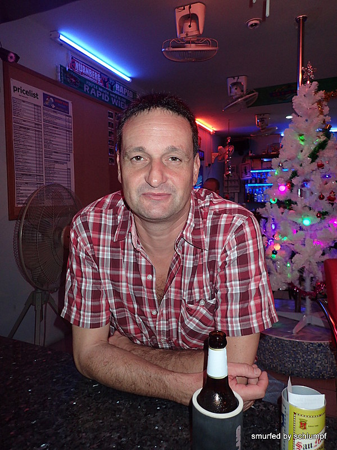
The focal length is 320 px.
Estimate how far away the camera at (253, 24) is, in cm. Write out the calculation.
Endpoints: (246, 26), (261, 19)
Real span ≈ 13.5 cm
Span in the image = sqrt((261 - 246)^2 + (26 - 19)^2) = 17 px
Depth = focal length * real span / span in the image = 320 * 13.5 / 17 = 254.1 cm
